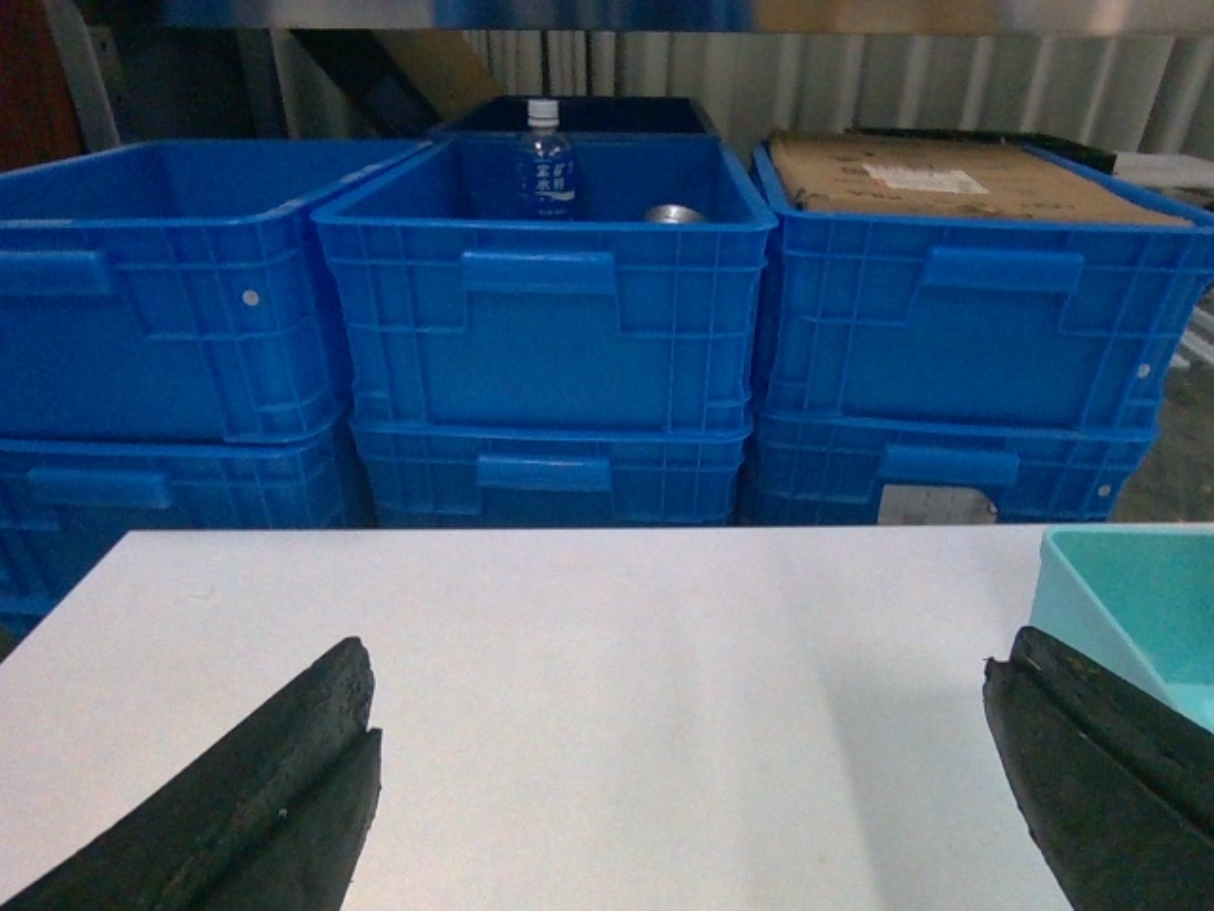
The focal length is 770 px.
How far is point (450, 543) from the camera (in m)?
0.558
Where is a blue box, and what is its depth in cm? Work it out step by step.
Position in the image: (604, 321)
Edges: (338, 282), (757, 285)
Apparent size = sqrt((757 - 338)^2 + (285 - 282)^2) = 419 px
Physical size ≈ 29.2 cm
Depth = focal length * physical size / apparent size = 770 * 29.2 / 419 = 53.7 cm
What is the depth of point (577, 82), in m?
1.805
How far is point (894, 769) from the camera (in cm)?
38.8
